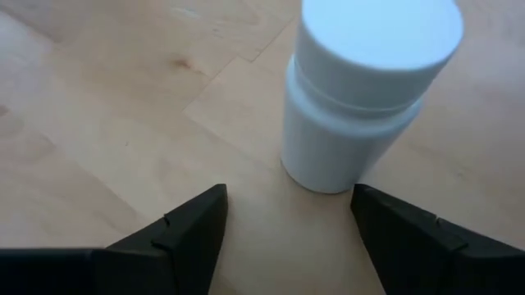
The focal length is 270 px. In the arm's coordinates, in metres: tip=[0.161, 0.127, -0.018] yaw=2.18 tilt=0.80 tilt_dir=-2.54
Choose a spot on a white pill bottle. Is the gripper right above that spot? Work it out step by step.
White pill bottle: at (361, 98)
Where the gripper would land: (288, 194)
Offset right in the image ≈ 0.009 m
Offset up in the image ≈ 0.003 m
Image right, in the arm's axes = (cos(yaw), sin(yaw)) = (cos(2.18), sin(2.18)) = (-0.572, 0.820)
Image up, in the arm's axes = (-sin(yaw), cos(yaw)) = (-0.820, -0.572)
Move = offset right * image right + offset up * image up = 0.009 * (-0.572, 0.820) + 0.003 * (-0.820, -0.572) = (-0.008, 0.006) m
Goal = tip + move = (0.161, 0.127) + (-0.008, 0.006) = (0.153, 0.133) m
Length of the move = sqrt((-0.008)^2 + 0.006^2) = 0.010 m
Lined up (within 0.02 m)? 0.010 < 0.02, so yes
